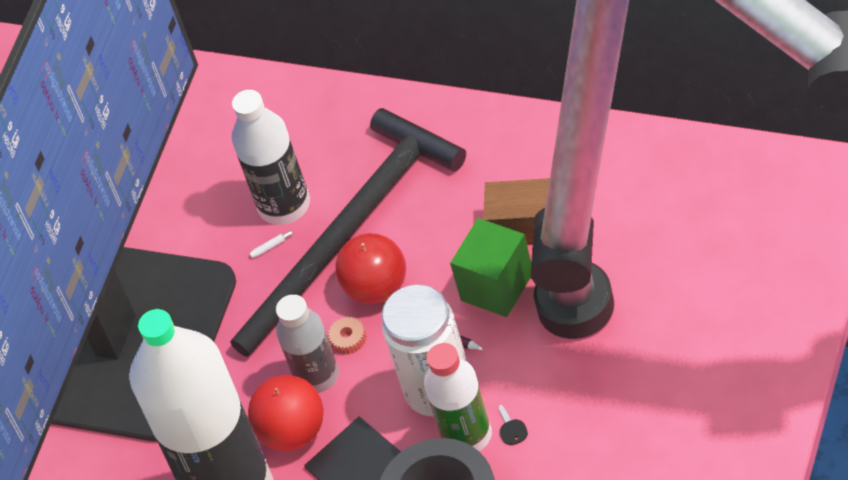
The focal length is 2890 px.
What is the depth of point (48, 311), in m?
2.774
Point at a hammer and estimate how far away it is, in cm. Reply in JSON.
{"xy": [352, 216], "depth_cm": 301.3}
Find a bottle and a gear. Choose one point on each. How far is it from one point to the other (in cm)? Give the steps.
Bottle: at (305, 343), depth ≈ 285.2 cm
Gear: at (345, 329), depth ≈ 295.1 cm
Gap in the image plane ≈ 3.8 cm
Depth gap = 295.1 − 285.2 = 9.9 cm
Straight-line distance = √(gap in the image plane² + depth gap²) = √(3.8² + 9.9²) = 10.6 cm
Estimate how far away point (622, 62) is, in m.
3.294
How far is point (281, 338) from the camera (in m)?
2.858
